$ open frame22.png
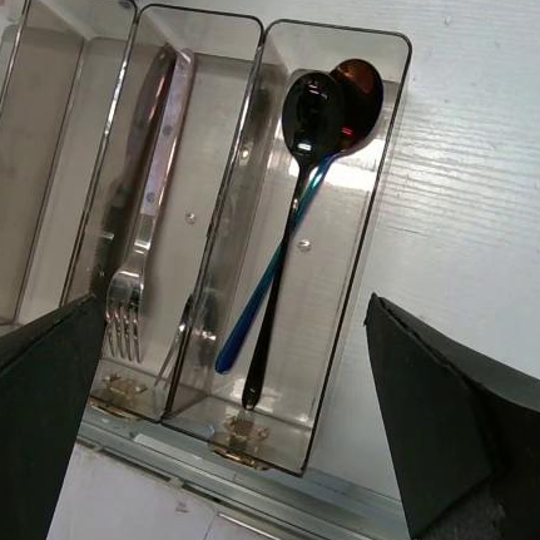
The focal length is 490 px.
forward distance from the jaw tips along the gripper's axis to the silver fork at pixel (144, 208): 148 mm
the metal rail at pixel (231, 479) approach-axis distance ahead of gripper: 5 mm
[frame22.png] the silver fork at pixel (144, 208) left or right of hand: Left
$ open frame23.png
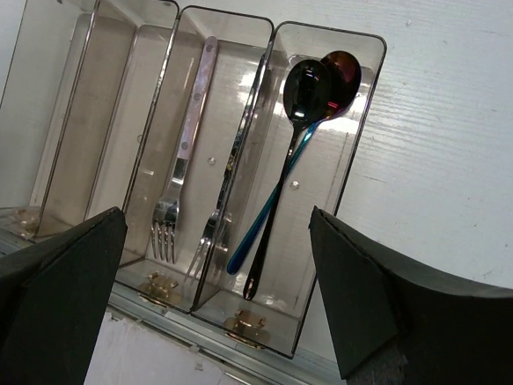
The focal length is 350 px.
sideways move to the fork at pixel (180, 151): Left 41 mm
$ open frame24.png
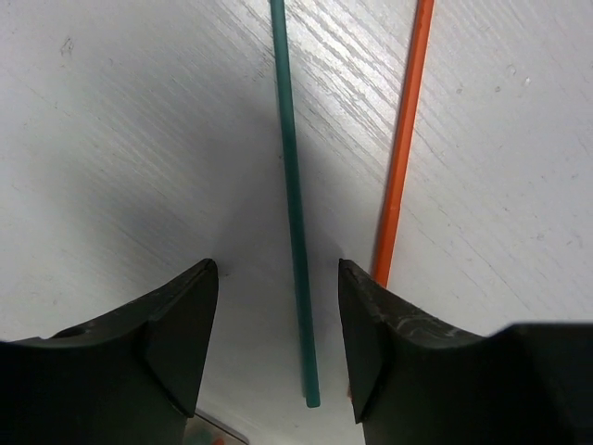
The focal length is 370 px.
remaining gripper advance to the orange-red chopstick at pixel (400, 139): 28 mm
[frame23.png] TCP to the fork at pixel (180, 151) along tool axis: 137 mm
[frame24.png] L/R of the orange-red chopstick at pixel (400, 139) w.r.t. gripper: Right
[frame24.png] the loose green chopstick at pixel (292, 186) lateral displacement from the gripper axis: Right 6 mm
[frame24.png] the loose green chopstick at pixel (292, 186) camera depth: 139 mm
